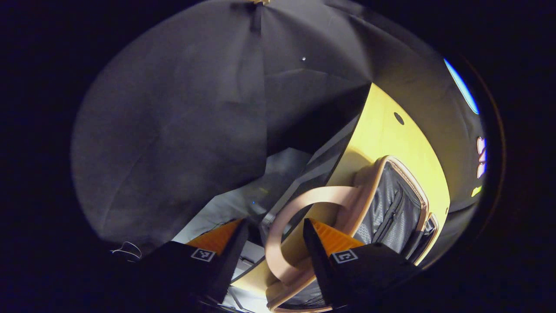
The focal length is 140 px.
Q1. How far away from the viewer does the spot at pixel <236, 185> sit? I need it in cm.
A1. 76.0 cm

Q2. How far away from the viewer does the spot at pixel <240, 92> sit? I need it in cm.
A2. 32.0 cm

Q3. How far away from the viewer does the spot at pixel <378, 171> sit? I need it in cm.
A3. 14.1 cm

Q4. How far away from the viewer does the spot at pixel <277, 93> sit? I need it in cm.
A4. 39.0 cm

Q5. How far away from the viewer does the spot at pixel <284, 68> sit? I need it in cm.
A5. 31.4 cm

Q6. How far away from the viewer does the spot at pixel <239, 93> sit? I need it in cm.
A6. 31.9 cm

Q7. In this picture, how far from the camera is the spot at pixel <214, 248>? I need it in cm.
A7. 7.1 cm

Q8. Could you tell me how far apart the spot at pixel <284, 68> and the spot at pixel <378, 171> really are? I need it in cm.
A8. 36.4 cm

